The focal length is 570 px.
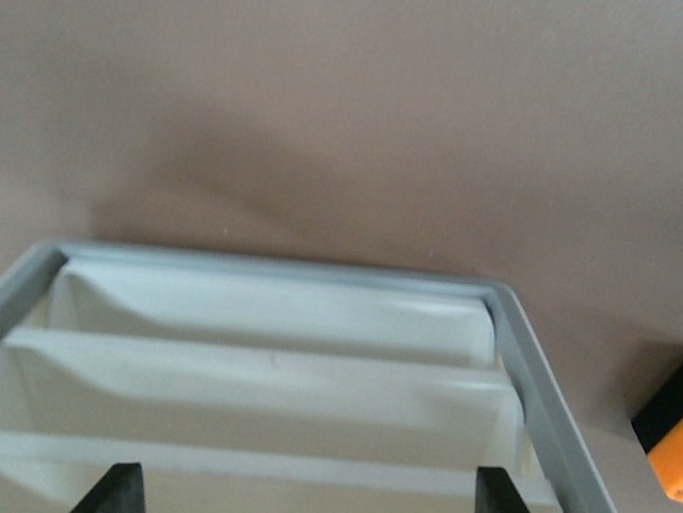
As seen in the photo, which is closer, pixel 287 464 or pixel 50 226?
pixel 287 464

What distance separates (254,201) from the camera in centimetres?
33.2

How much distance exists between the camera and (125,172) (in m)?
0.33

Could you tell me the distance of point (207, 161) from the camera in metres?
0.32

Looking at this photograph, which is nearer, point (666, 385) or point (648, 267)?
point (648, 267)

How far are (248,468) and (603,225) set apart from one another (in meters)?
0.24

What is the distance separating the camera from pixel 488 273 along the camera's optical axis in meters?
0.34

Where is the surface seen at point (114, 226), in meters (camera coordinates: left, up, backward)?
(0.139, 0.018, -0.346)

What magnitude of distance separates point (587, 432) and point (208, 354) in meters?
0.28

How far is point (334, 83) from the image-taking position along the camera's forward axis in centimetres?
29.8

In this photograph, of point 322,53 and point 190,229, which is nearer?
point 322,53

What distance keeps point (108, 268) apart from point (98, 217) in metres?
0.04

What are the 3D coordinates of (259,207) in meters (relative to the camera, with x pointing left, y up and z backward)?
(0.048, 0.028, -0.334)

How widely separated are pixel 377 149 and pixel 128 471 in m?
0.22

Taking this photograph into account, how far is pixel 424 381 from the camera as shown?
0.28 meters

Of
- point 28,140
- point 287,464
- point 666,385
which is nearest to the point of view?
point 287,464

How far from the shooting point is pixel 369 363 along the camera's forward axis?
28.2 cm

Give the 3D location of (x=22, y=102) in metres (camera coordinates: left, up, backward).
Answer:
(0.175, 0.084, -0.313)

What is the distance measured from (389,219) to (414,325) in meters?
0.07

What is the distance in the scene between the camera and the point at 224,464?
214 mm

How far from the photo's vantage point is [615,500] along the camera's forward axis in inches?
16.95

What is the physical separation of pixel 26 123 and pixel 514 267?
0.29 meters

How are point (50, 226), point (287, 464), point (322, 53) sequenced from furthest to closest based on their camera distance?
point (50, 226) > point (322, 53) > point (287, 464)
